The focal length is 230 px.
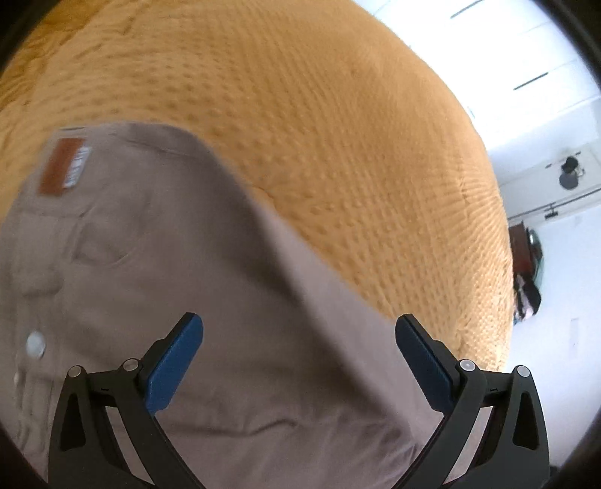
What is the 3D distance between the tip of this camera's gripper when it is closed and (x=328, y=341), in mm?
81

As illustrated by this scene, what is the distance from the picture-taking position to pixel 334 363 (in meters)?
0.190

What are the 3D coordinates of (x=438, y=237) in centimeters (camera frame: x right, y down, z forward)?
(23.6, -2.0, 32.9)

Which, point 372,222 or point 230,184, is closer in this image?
point 230,184

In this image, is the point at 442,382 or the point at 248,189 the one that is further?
the point at 248,189

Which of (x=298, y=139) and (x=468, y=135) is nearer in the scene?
(x=298, y=139)

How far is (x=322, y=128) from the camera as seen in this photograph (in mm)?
248

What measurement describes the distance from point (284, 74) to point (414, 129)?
0.305 m

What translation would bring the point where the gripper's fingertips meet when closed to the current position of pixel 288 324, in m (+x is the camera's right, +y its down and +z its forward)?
(-0.006, 0.026, 0.050)

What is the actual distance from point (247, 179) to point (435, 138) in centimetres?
50.5

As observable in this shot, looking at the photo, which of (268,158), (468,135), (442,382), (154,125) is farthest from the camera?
(468,135)

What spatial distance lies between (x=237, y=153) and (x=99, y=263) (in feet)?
0.478

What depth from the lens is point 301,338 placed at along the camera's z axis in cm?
18.3

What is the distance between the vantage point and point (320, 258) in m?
0.206

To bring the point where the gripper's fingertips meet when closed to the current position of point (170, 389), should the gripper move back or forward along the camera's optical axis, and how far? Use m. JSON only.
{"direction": "back", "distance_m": 0.066}

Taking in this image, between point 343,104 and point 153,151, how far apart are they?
265mm

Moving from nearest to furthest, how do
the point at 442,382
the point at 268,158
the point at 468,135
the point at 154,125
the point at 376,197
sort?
the point at 442,382, the point at 154,125, the point at 268,158, the point at 376,197, the point at 468,135

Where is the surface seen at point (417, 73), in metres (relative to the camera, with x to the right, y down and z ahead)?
(0.452, -0.655, 0.577)

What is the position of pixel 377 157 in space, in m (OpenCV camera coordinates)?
(0.115, -0.131, 0.294)

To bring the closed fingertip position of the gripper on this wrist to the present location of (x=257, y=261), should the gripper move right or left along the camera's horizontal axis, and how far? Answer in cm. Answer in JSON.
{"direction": "left", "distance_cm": 3.0}

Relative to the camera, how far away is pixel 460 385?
0.050m

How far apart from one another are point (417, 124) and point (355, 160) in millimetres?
295

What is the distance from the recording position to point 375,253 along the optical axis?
241mm

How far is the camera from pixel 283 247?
0.615ft

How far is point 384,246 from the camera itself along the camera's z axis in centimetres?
25.1

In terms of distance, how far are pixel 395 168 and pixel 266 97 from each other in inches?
8.31

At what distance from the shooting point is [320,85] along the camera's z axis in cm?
26.8
